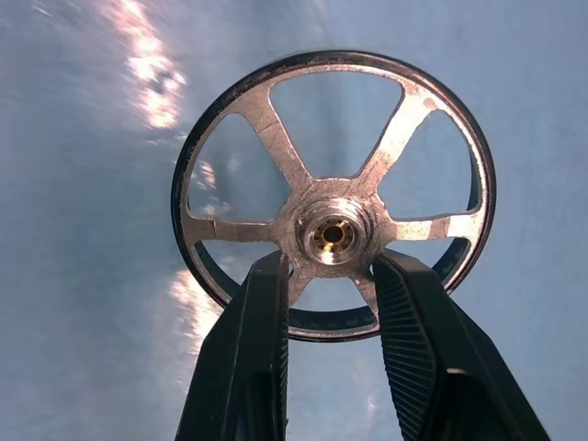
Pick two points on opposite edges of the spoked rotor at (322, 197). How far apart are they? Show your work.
Real size ~ 8.2 cm
Edges: (191, 270), (471, 116)
Size in pixels = sqrt((471 - 191)**2 + (270 - 116)**2) = 320 px
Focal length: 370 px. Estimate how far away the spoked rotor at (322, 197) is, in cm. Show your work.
Depth = focal length * real size / size in pixels = 370 * 8.2 / 320 = 9.5 cm
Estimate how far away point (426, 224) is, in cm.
9.7
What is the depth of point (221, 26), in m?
0.156
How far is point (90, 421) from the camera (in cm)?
16.2
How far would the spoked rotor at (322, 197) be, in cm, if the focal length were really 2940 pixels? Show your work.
Depth = focal length * real size / size in pixels = 2940 * 8.2 / 320 = 75.3 cm
